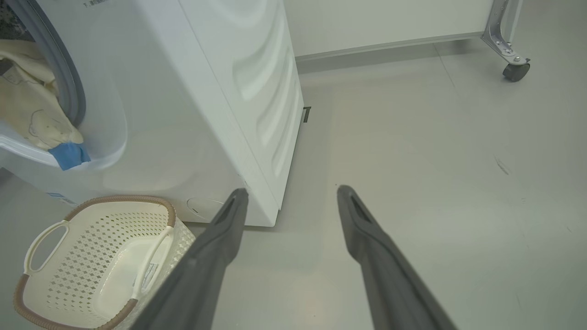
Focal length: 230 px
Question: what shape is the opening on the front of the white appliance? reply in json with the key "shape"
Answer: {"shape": "round"}

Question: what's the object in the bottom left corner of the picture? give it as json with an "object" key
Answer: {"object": "laundry basket"}

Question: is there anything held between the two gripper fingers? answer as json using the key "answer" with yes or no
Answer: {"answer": "no"}

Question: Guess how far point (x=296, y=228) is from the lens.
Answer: ~19.0 inches

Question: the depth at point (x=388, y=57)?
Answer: ~33.5 inches

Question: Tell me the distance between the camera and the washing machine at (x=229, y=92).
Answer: ~12.1 inches

